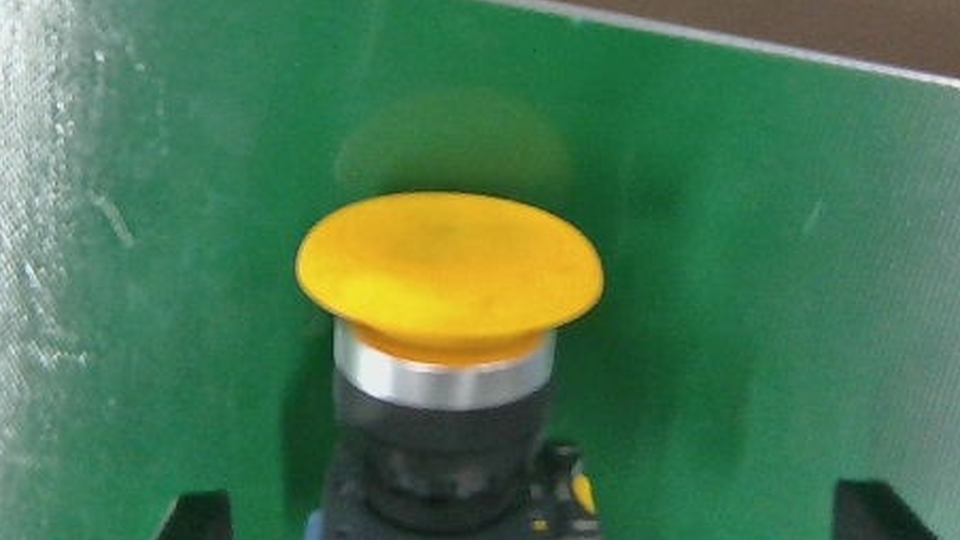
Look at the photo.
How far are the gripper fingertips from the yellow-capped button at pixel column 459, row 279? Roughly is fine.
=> About 0.05 m
